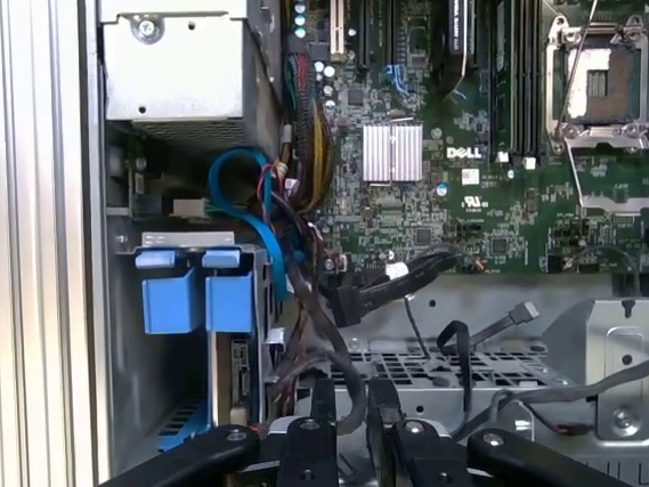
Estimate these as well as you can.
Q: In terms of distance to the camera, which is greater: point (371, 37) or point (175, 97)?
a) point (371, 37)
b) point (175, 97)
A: a)
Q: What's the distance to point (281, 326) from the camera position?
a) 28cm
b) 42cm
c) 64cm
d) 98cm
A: a)
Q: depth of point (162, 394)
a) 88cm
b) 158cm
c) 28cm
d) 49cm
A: c)
